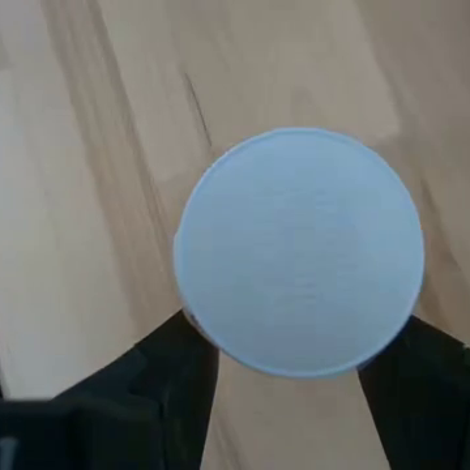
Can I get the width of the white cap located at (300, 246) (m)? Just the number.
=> 0.044
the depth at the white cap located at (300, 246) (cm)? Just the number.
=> 7.4
